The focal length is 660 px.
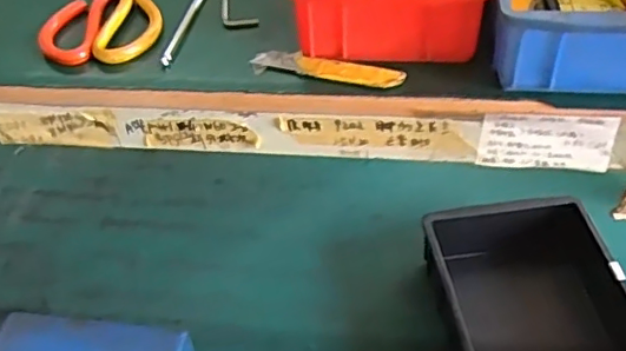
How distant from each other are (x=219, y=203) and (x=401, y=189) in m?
0.27

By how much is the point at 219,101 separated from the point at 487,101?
0.583 feet

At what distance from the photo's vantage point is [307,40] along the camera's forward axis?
0.46 meters

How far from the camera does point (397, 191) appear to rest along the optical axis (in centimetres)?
97.7

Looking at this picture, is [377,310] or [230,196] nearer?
[377,310]

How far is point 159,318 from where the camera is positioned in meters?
0.81

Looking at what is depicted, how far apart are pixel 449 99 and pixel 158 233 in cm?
62.3

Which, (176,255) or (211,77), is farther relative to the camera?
(176,255)

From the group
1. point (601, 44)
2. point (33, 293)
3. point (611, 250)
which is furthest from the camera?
point (33, 293)

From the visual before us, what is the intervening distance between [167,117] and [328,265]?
44.8 cm

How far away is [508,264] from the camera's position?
2.887 feet

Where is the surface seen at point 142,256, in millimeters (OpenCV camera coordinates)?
(-237, 112, 914)

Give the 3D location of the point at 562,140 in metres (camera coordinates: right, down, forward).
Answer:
(0.164, -0.023, 0.440)

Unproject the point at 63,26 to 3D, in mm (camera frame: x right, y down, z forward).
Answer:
(-198, -118, 517)

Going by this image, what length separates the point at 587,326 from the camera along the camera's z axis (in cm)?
80.4

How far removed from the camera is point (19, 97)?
47.9 centimetres

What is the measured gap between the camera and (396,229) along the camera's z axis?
0.92m

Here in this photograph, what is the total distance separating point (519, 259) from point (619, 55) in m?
0.53

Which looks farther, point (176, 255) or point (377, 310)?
point (176, 255)

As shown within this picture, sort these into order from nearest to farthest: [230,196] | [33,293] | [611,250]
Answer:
[611,250] → [33,293] → [230,196]

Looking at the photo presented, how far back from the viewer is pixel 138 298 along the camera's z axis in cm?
84.0

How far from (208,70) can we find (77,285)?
52.0 cm

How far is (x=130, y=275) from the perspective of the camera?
2.896 ft
